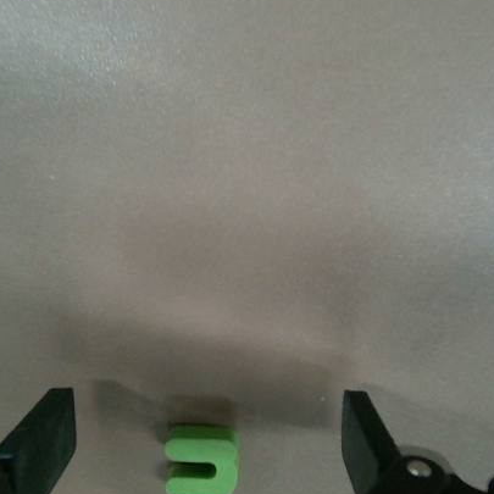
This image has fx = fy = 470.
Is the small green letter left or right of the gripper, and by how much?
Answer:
1 mm to the left
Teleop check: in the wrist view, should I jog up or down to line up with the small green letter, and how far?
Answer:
6 mm down
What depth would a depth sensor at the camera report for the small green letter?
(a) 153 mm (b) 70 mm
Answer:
a
